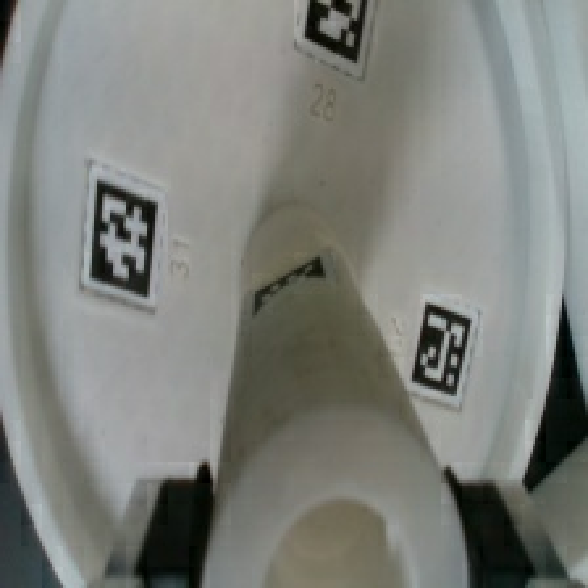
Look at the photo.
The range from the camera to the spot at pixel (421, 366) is 0.169 m.
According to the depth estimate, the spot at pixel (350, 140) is 0.150 m from the camera.
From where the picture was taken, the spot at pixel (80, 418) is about 0.155 m away.
